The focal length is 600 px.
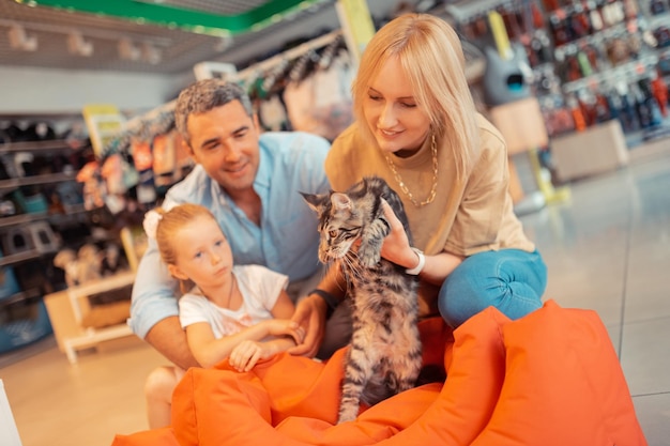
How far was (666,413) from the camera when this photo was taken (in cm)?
151

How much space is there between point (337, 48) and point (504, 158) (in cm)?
288

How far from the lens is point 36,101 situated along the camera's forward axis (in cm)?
839

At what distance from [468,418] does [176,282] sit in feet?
4.22

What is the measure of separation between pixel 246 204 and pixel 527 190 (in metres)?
5.58

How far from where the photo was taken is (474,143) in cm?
168

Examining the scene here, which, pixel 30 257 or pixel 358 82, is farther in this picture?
pixel 30 257

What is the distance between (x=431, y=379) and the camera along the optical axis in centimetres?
174

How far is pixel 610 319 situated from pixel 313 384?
1.29 m

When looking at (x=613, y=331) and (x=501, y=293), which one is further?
(x=613, y=331)

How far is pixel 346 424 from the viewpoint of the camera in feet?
4.92

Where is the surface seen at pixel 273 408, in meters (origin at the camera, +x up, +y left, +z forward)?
(-0.52, 0.17, 1.68)

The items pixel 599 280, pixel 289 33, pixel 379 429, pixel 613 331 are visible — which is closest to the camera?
pixel 379 429

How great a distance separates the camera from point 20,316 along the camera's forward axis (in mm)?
7047

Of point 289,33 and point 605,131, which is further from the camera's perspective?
point 289,33

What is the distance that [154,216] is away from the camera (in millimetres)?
2229

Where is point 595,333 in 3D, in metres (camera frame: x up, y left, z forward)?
(-0.26, -0.60, 1.38)

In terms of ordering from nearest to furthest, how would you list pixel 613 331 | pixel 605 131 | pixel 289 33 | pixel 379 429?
pixel 379 429 → pixel 613 331 → pixel 605 131 → pixel 289 33

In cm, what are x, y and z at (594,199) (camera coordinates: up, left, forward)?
(21, -235, 539)

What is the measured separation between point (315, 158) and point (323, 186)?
0.44ft

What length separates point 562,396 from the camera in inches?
48.3

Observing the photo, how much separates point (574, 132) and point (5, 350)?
23.0ft

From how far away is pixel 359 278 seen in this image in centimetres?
163
